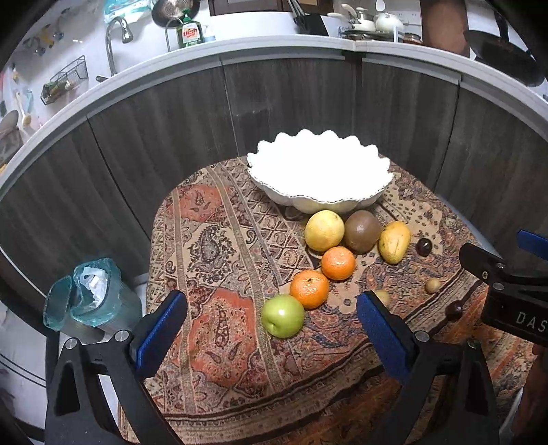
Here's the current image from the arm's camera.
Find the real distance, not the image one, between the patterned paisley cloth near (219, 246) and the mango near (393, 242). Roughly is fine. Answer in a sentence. The direct distance between the patterned paisley cloth near (219, 246) and the mango near (393, 242) works out to 27 centimeters.
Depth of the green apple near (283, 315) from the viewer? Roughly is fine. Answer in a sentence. The green apple near (283, 315) has a depth from the camera of 20 centimeters.
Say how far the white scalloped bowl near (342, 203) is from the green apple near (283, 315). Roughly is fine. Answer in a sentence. A string stretched from the white scalloped bowl near (342, 203) to the green apple near (283, 315) would measure 18 centimeters.
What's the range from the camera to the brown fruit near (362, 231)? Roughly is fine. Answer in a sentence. Looking through the camera, the brown fruit near (362, 231) is about 28 centimeters away.
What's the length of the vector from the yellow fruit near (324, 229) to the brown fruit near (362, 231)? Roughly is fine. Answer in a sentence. The segment joining the yellow fruit near (324, 229) and the brown fruit near (362, 231) has a length of 6 centimeters.
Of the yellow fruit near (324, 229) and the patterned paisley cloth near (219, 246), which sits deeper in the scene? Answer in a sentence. Measured from the camera, the farther of the yellow fruit near (324, 229) and the patterned paisley cloth near (219, 246) is the patterned paisley cloth.
